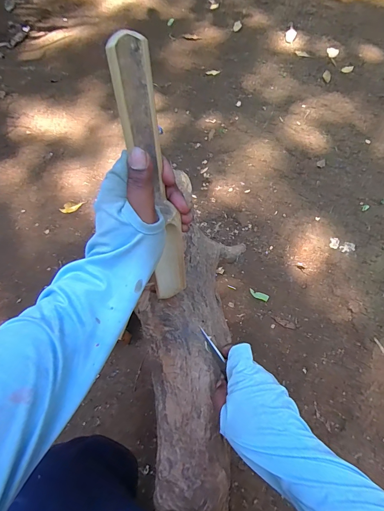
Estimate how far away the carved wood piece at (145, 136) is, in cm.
29.7
